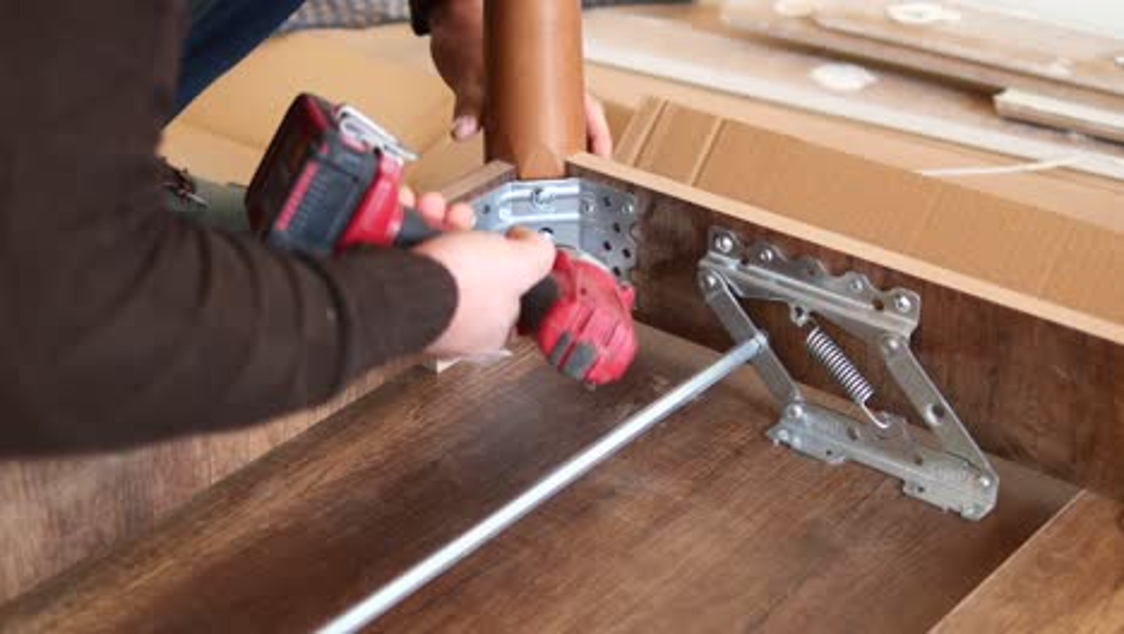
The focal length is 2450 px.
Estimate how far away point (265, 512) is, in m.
1.327
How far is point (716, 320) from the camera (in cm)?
139.1
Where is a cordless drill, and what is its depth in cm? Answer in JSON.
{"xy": [361, 205], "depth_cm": 116.3}
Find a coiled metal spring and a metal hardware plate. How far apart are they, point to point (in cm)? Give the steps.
Coiled metal spring: pixel (839, 366), depth: about 132.7 cm
Metal hardware plate: pixel (889, 344), depth: about 128.8 cm
Offset in the image plane: about 2.5 cm
Depth offset = 132.7 - 128.8 = 3.9 cm
Distance = sqrt(offset in the image plane^2 + depth offset^2) = sqrt(2.5^2 + 3.9^2) = 4.6 cm
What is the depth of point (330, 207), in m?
1.159
